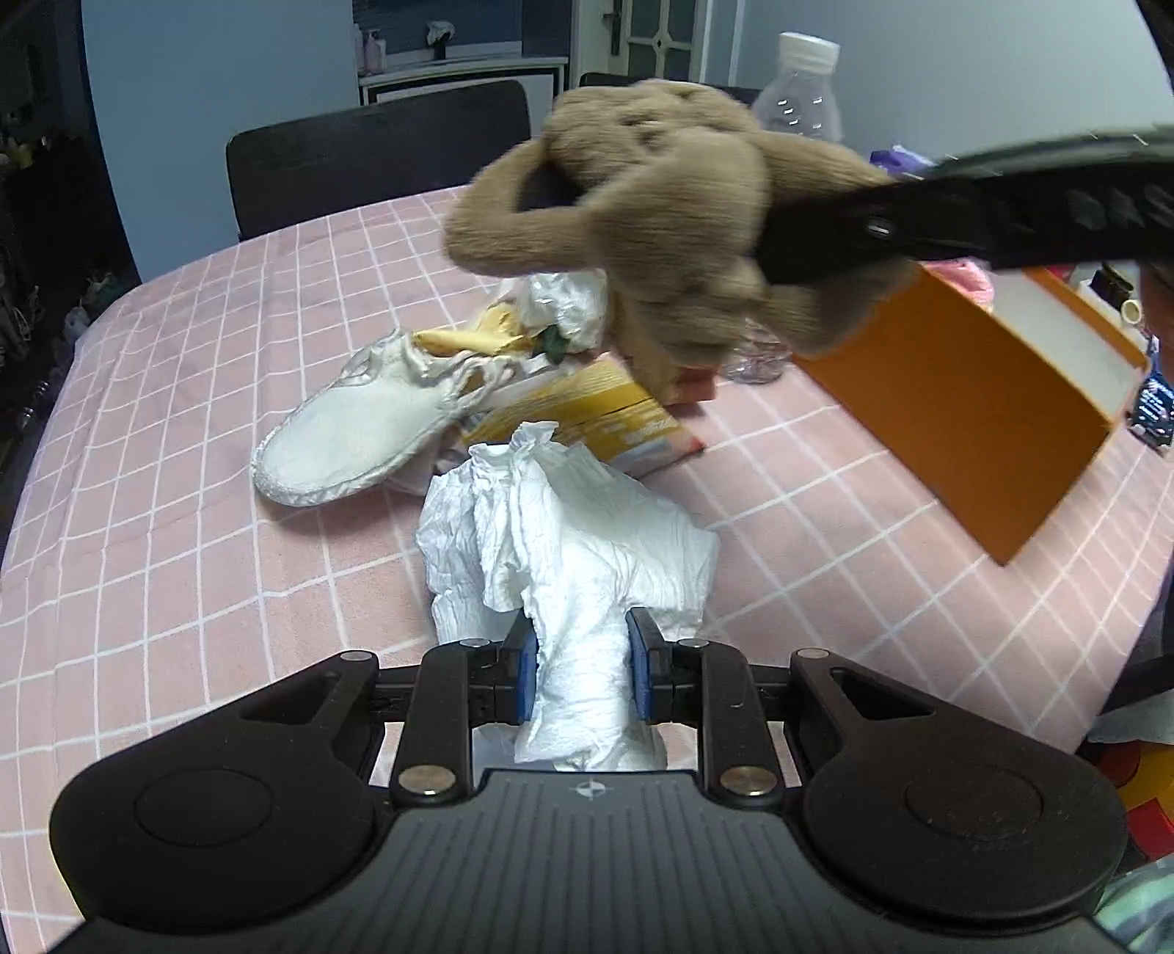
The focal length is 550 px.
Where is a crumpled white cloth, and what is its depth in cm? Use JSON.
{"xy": [572, 536], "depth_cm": 14.1}
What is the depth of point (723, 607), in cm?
23.2
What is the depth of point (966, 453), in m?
0.25
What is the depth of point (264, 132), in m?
0.47
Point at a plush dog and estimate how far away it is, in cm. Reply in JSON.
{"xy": [660, 199], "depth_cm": 10.4}
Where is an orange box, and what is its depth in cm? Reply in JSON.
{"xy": [969, 395], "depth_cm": 23.9}
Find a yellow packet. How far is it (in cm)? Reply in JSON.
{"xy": [588, 411], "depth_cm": 27.5}
